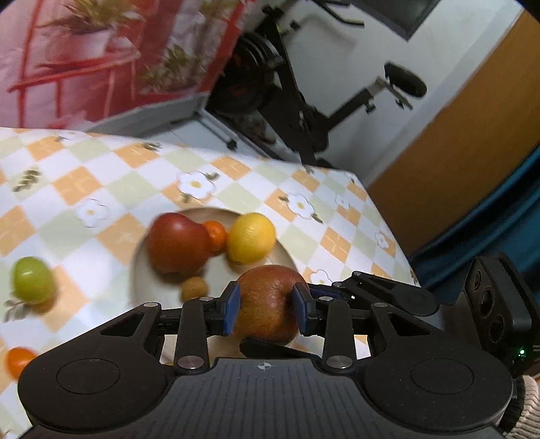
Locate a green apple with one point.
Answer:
(32,280)

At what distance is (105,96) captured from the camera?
0.628m

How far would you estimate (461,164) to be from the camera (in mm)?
615

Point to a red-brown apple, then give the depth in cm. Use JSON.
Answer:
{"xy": [268, 306], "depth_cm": 14.7}

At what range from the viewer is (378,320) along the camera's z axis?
0.080m

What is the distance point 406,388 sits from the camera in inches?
1.74

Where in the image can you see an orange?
(19, 361)

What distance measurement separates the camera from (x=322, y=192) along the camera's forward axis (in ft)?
1.602

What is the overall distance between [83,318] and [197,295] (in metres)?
0.121

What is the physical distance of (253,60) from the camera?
1020 mm

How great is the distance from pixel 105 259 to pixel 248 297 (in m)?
0.178

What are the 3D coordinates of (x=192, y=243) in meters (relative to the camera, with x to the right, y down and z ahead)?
(-0.068, 0.014, 0.228)

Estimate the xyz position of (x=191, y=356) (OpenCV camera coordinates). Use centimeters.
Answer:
(-2.0, 3.5, 6.1)

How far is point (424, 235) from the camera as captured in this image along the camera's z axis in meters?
0.801

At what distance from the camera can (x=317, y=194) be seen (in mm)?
478

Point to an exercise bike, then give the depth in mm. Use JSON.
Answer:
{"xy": [304, 101], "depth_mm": 950}

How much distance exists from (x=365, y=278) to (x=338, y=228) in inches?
9.35

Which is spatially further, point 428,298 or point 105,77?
point 105,77

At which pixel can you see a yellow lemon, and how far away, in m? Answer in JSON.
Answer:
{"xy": [251, 238], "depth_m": 0.274}

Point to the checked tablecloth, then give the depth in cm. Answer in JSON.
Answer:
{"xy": [101, 189], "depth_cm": 27.2}

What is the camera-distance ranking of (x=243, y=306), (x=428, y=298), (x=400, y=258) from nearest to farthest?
1. (x=243, y=306)
2. (x=428, y=298)
3. (x=400, y=258)

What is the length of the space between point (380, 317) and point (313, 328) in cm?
3.3

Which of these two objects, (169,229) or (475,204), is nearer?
(169,229)
